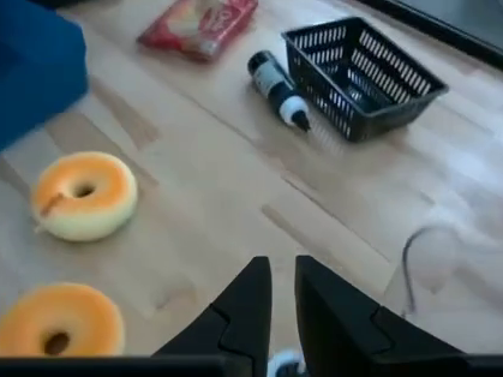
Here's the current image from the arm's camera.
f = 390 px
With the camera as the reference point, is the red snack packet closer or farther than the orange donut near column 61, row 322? farther
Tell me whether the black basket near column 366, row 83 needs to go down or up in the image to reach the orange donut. down
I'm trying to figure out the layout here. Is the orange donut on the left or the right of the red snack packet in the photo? left
